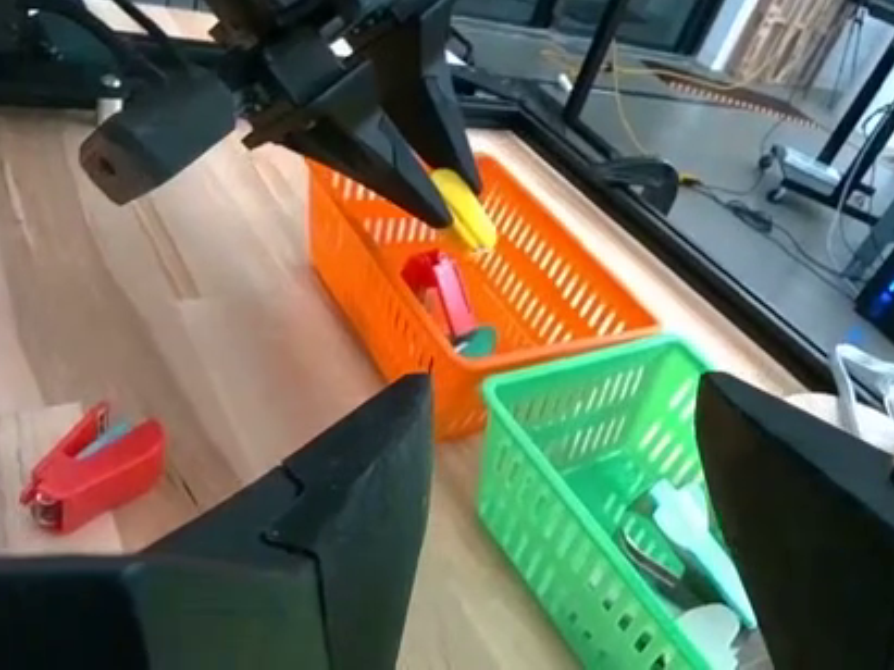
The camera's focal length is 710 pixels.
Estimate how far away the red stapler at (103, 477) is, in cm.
21.1
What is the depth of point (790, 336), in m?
0.430
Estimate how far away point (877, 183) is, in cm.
361.8
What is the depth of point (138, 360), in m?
0.265
